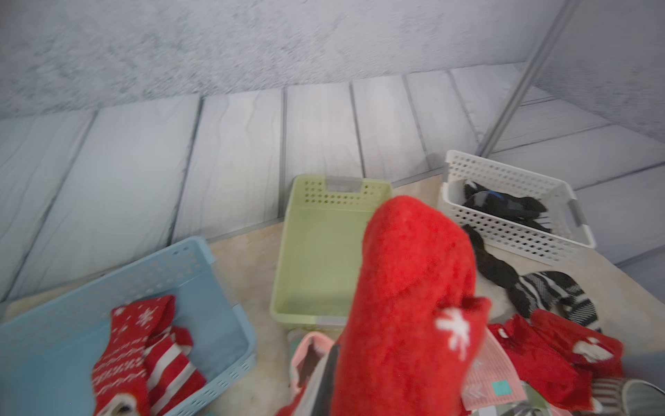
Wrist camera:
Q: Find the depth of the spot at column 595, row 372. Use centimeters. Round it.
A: Roughly 34 centimeters.
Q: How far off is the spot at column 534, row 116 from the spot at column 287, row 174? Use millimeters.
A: Somewhere around 666 millimeters.
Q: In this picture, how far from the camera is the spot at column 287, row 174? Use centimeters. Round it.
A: The depth is 49 centimeters.
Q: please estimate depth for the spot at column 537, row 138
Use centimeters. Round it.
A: Looks like 63 centimeters.
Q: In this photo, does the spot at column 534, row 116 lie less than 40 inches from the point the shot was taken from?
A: Yes.
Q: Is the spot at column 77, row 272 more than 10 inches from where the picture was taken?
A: Yes.
